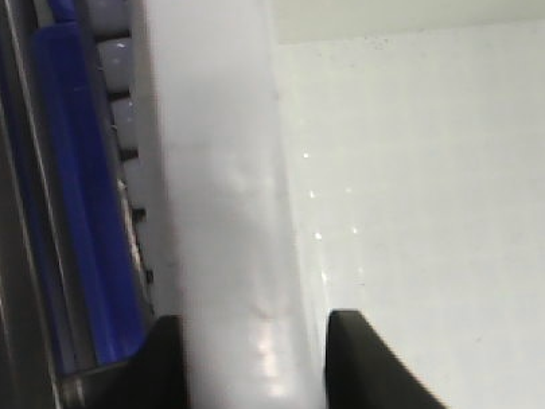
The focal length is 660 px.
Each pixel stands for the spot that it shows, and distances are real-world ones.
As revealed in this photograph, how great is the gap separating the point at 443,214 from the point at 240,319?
0.225 meters

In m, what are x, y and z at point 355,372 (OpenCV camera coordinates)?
(0.012, 0.024, 0.096)

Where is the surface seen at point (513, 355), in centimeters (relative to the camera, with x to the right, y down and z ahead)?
(10.4, 6.6, 29.1)

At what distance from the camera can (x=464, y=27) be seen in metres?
0.308

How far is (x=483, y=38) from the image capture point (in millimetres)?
310

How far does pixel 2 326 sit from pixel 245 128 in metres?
0.289

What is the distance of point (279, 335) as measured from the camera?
0.086 m

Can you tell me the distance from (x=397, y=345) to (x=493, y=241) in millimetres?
64

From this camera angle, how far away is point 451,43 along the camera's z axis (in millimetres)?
307

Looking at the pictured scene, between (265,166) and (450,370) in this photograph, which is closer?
(265,166)

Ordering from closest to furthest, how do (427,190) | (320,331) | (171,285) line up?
(171,285) → (320,331) → (427,190)

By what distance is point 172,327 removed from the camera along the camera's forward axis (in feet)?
0.352

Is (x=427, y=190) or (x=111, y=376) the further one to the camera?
(x=111, y=376)

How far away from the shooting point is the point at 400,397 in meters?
0.088

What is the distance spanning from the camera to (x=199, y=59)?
3.50 inches

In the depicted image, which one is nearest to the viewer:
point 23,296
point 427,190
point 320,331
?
point 320,331

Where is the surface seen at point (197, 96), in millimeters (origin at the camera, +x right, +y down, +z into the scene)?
(-10, -14, 88)

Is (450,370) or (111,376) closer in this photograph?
(450,370)

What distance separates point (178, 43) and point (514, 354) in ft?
0.820

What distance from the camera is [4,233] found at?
0.351m

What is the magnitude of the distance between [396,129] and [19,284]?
0.208 metres

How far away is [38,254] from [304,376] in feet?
1.011

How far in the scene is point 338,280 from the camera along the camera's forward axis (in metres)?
0.285
